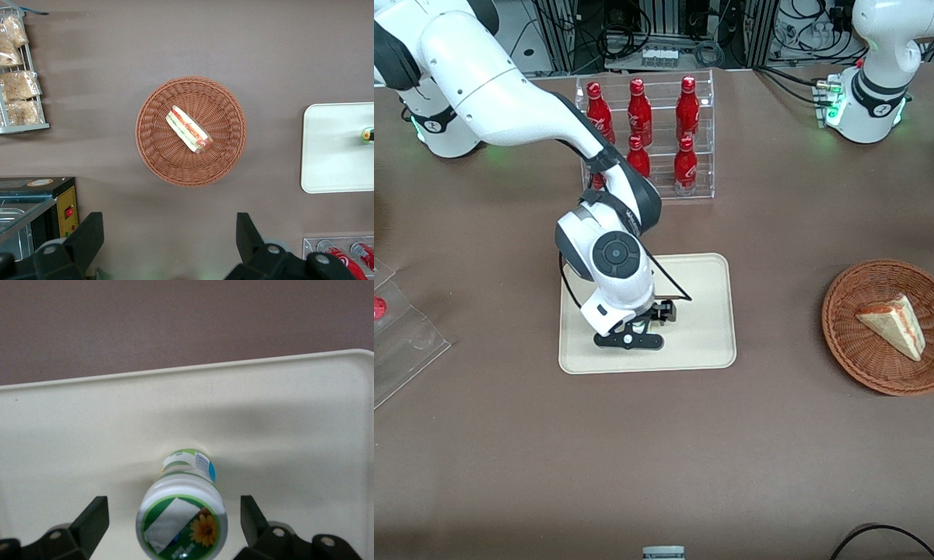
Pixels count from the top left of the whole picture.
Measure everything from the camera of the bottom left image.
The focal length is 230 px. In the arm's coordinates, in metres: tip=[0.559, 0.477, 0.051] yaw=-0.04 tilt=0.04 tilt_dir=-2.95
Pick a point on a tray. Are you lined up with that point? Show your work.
Tray: at (70, 431)
Where the gripper would land: (175, 497)
Offset right in the image ≈ -0.106 m
Offset up in the image ≈ 0.037 m
Image right, in the arm's axes = (cos(yaw), sin(yaw)) = (cos(-0.04), sin(-0.04)) = (0.999, -0.040)
Image up, in the arm's axes = (-sin(yaw), cos(yaw)) = (0.040, 0.999)
Move = offset right × image right + offset up × image up = -0.106 × (0.999, -0.040) + 0.037 × (0.040, 0.999) = (-0.104, 0.041) m
Goal = tip + move = (0.559, 0.477) + (-0.104, 0.041) = (0.455, 0.518) m
Length of the move = √((-0.104)² + 0.041²) = 0.112 m
Lined up (within 0.02 m)? 0.112 ≥ 0.02, so no
